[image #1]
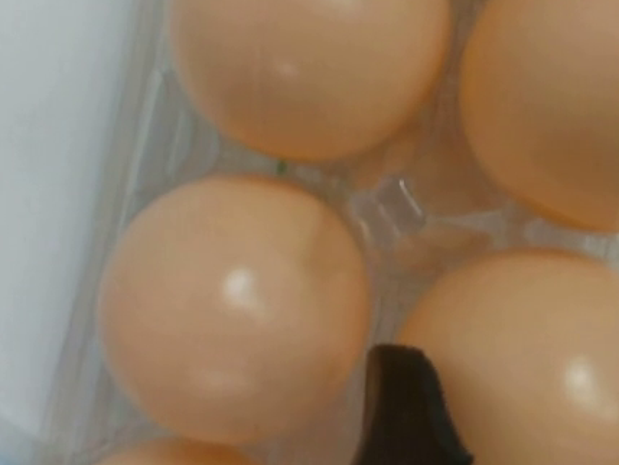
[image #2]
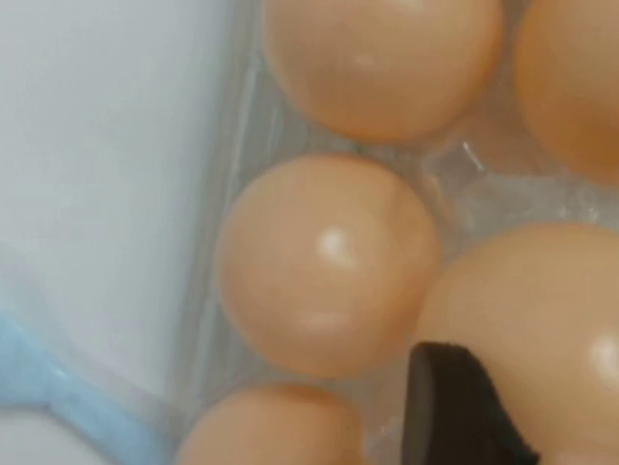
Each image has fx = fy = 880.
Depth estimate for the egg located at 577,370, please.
116 millimetres.
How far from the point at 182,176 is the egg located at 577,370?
130 millimetres.
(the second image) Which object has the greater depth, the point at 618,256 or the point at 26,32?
The point at 26,32.
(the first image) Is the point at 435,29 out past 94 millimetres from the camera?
Yes.
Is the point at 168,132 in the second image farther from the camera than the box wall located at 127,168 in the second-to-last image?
Yes.
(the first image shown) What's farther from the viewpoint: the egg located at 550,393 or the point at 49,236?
The point at 49,236.
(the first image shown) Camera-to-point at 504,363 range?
120 millimetres.
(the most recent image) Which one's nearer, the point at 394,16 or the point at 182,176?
The point at 394,16.
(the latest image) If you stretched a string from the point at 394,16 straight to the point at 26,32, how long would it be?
125 millimetres.
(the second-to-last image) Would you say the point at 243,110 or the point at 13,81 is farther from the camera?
The point at 13,81.
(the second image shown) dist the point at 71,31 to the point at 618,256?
159 millimetres.
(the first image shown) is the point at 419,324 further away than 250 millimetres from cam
No.
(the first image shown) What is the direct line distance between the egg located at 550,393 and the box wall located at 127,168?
108 millimetres.
